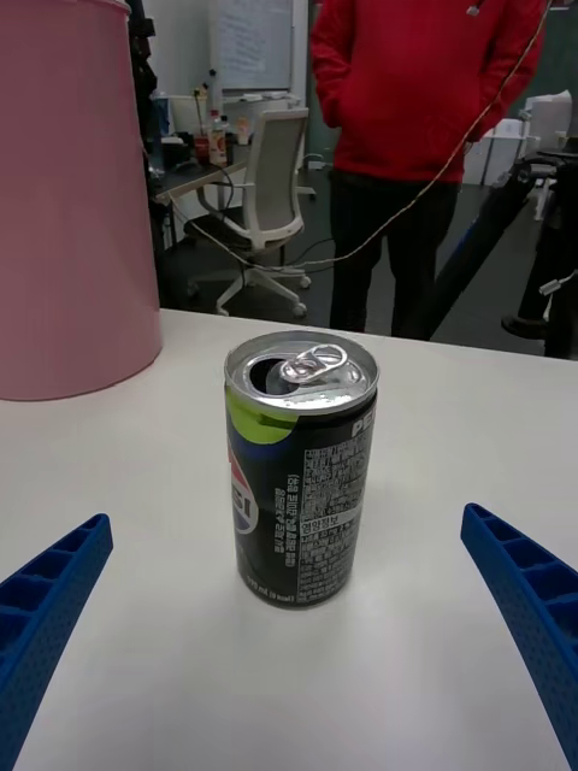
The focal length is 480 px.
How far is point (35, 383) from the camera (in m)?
0.314
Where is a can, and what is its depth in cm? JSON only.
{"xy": [301, 466], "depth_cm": 15.3}
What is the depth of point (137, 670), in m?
0.175
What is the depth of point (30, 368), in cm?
30.7
